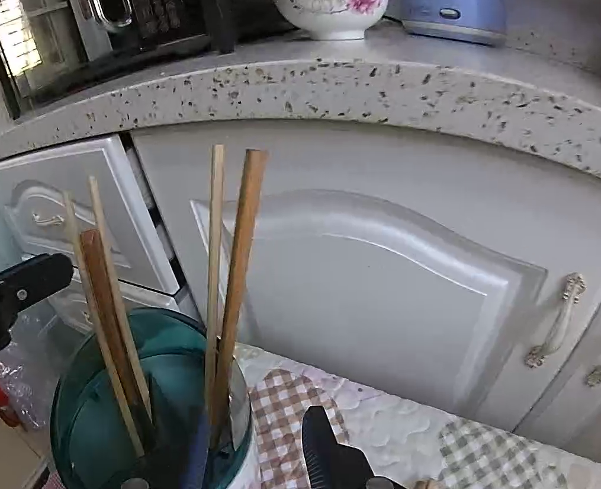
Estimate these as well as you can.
d(the teal utensil holder at column 95, row 438, the quilted patterned cloth at column 482, row 467) = 29.1 cm
larger camera distance the surface at column 217, row 62 or the teal utensil holder at column 95, row 438 = the surface at column 217, row 62
the quilted patterned cloth at column 482, row 467 camera distance = 22.7 cm
straight-line distance the surface at column 292, row 421 to the surface at column 360, row 264 = 14.6 cm
